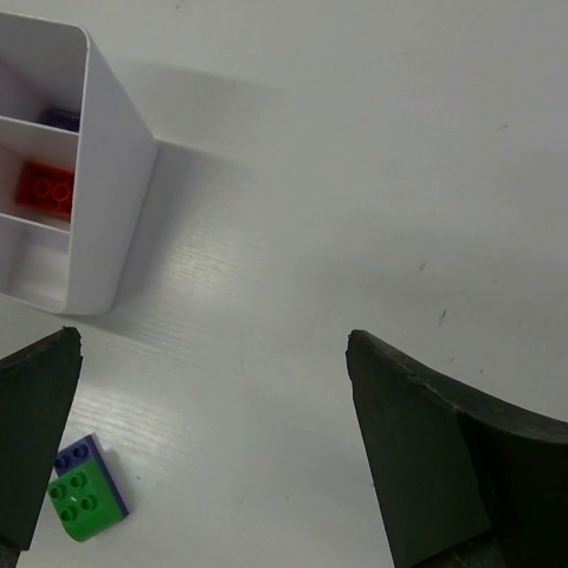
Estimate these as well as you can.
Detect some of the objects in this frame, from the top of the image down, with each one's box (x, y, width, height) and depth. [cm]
- blue toy brick: [40, 108, 40, 25], 34.7 cm
- red toy brick: [15, 162, 60, 58], 34.6 cm
- green toy brick: [47, 460, 80, 82], 30.8 cm

